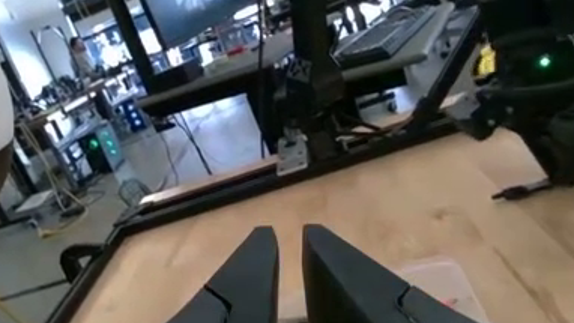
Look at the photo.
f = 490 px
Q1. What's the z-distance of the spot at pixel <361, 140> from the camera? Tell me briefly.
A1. Roughly 0.81 m from the viewpoint.

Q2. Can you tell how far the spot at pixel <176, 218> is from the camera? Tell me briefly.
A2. It's 0.81 m away.

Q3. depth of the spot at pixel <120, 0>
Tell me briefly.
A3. The spot at pixel <120, 0> sits about 1.29 m away.

